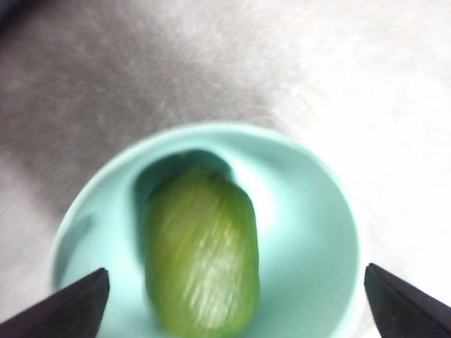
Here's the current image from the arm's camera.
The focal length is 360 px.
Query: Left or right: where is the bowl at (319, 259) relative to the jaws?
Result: right
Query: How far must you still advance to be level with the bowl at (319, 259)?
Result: 0.041 meters
